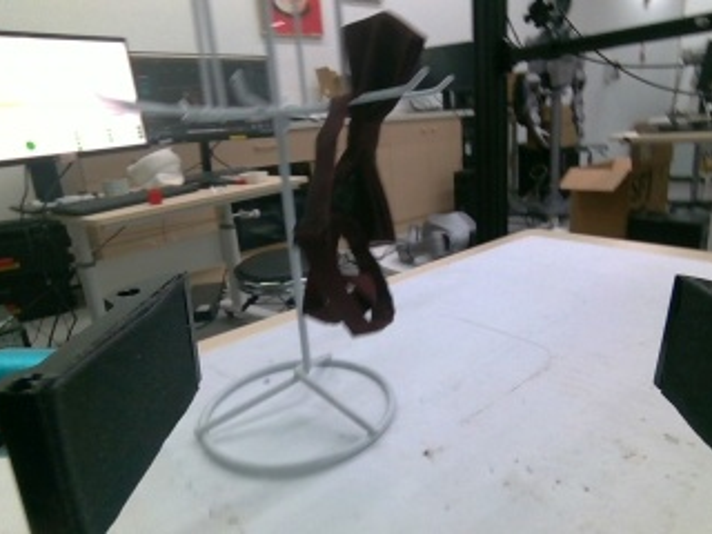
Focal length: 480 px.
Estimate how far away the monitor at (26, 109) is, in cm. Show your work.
Physical size ≈ 34.6 cm
Opposite edges: (26, 34), (26, 156)
Apparent size = 156 − 34 = 122 px
Distance = focal length × physical size / apparent size = 480 × 34.6 / 122 = 136.1 cm
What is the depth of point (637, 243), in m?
0.744
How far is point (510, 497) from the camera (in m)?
0.256
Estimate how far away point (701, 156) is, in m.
3.649
